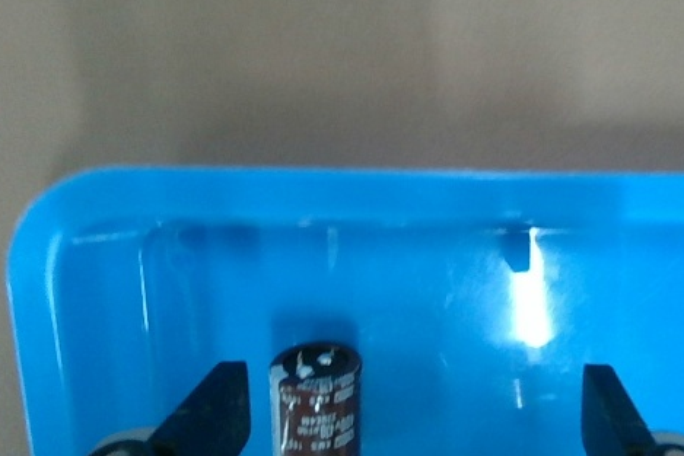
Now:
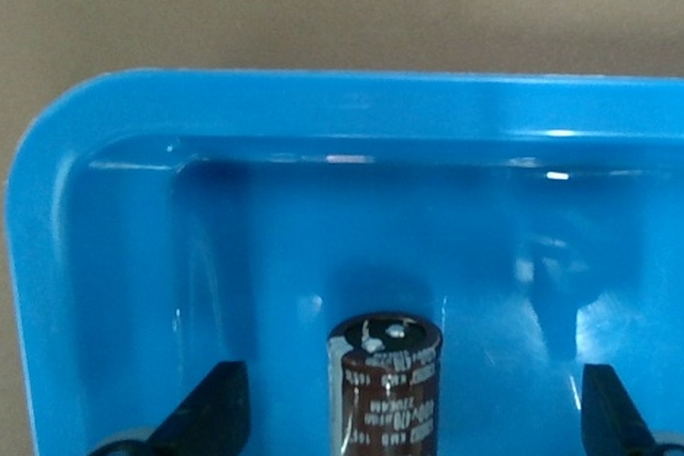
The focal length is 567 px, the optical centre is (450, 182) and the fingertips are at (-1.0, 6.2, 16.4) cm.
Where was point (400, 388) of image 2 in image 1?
[326, 406]
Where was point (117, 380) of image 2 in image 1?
[99, 399]
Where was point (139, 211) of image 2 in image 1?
[116, 268]
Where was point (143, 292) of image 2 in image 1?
[120, 329]
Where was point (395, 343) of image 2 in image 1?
[323, 370]
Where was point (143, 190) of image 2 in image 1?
[119, 251]
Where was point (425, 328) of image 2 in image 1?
[348, 356]
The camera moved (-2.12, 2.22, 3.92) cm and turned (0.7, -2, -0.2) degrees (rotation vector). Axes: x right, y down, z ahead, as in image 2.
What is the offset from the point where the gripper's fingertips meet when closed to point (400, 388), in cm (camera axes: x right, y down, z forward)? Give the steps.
Same point in image 1: (326, 406)
Lens distortion: small
Corrected for the turn = (326, 406) rotated by (-0.7, 2, 0.2) degrees = (345, 412)
Parallax in x = 345 - 400 = -55 px
Pixels from centre = 345 - 450 = -105 px
Depth = (focal length * move right - pixels from centre * move ahead) / parallax = (567 * (-2.12) - (-105) * 3.92) / (-55) = (-1202.04 - (-411.6)) / (-55) = -790.44 / (-55) = 14.4 cm
Right of the camera = (x - centre x) * depth / focal length = (400 - 450) * 14.4 / 567 = -1.3 cm
Down from the camera = (y - centre y) * depth / focal length = (388 - 182) * 14.4 / 567 = 5.2 cm
From the fingertips = (right, down, depth) - fingertips = (-1.3, 5.2, 14.4) - (-1.0, 6.2, 16.4) = (-0.3, -1.0, -2.0) cm
If I closed now, would that point be between the fingertips? maybe
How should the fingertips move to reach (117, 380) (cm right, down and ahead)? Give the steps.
Same point in image 1: (99, 399)
Lens distortion: small, but the point shifts too little to triangulate reliably
Depth: about 14.9 cm
Right of the camera: about -8.9 cm
Down from the camera: about 5.3 cm
From the fingertips = (right, down, depth) - fingertips = (-8.9, 5.3, 14.9) - (-1.0, 6.2, 16.4) = (-7.9, -0.9, -1.5) cm
If I closed now, would that point be between the fingertips? no
